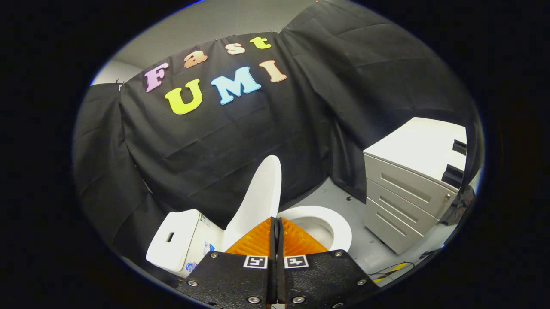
How far away from the viewer does the white tank near <175, 240> sit? In centimeters, please. Roughly 27.7 centimeters
How far does the grey floor near <365, 249> lie from the point of view of this shot? In centimeters, please. Roughly 49.3 centimeters
Estimate how far from the lens point <175, 142> is. In centimeters, please. Roughly 88.1 centimeters
Please report the distance between the lens and point <305, 184>. In centimeters, please. Roughly 125.8 centimeters
From where this photo was taken, how far away is point <254, 258>? In centimeters, please. Roughly 6.6 centimeters
How far is the white tank near <175, 240> to the grey floor near <365, 249>? In centimeters, please. Roughly 86.1 centimeters
